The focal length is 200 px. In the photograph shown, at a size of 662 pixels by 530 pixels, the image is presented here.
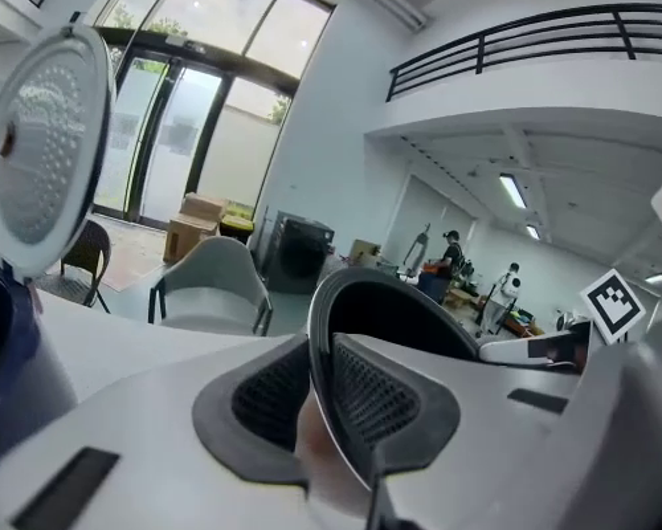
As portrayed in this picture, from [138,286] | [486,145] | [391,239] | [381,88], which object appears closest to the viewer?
[138,286]

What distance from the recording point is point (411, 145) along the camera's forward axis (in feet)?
11.077

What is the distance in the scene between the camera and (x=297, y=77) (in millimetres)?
2392

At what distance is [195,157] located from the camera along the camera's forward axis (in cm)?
237.5

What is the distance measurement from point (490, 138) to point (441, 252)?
3.664 metres

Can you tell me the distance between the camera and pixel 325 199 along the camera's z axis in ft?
10.552

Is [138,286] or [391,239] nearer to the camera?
[138,286]

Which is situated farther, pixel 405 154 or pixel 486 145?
pixel 405 154

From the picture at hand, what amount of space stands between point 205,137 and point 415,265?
4577mm

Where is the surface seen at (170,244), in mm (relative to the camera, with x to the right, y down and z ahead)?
(-1885, -193, 1965)

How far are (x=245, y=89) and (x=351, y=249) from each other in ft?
10.918

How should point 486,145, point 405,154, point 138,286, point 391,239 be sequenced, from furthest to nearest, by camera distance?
point 391,239 → point 405,154 → point 486,145 → point 138,286

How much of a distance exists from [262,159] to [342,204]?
1537 mm

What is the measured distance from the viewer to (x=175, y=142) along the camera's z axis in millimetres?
2172

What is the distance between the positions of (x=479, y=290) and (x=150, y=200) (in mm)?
8445

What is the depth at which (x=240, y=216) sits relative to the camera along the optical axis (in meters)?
3.043

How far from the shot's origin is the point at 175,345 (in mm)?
363

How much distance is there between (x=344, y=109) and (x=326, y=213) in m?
1.799

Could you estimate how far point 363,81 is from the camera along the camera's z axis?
257.9cm

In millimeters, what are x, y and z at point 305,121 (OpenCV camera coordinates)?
(-380, -2177, 2578)

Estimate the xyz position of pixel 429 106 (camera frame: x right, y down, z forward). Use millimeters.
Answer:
(1223, -1858, 1851)

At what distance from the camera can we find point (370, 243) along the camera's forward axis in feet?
12.991

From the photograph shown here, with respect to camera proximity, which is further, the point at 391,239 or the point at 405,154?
the point at 391,239
